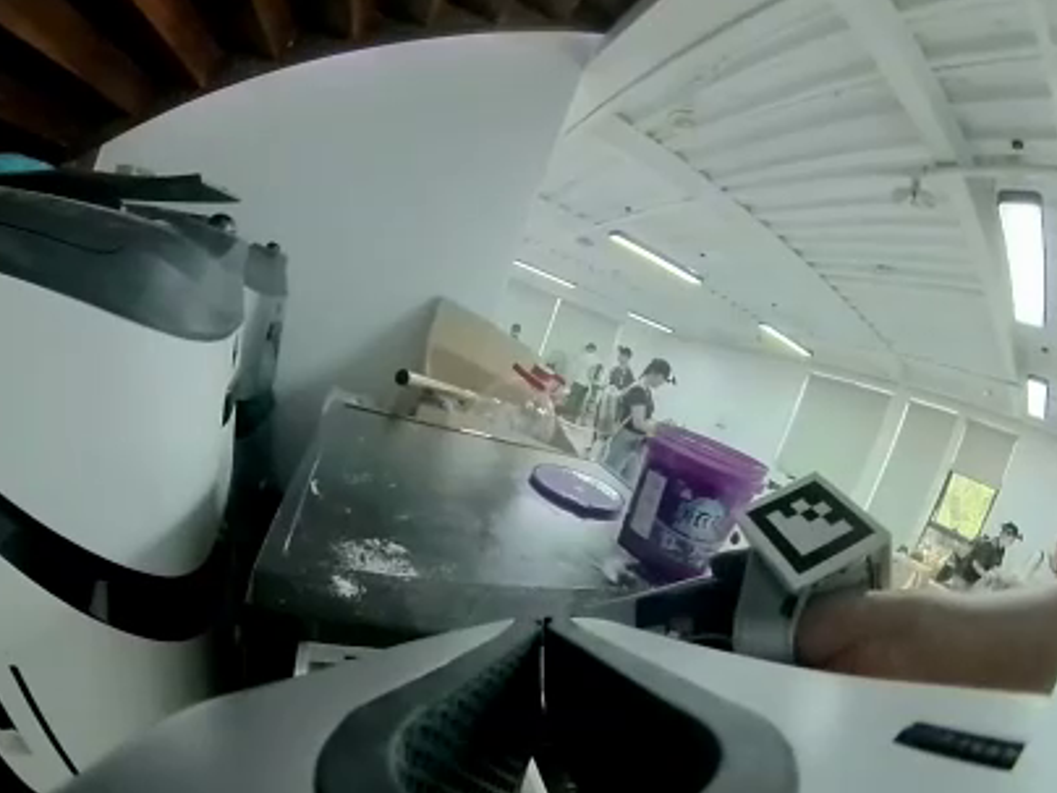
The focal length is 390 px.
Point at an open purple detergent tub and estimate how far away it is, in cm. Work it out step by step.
Position in the image: (692, 495)
Edges: (634, 488), (730, 531)
Apparent size = √((730 - 634)² + (531 - 488)²) = 105 px
Actual size ≈ 13.0 cm
Distance from the camera = focal length · actual size / apparent size = 390 · 13.0 / 105 = 48.3 cm
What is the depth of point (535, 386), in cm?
106.0
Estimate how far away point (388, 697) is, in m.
0.07
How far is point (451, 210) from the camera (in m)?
1.42
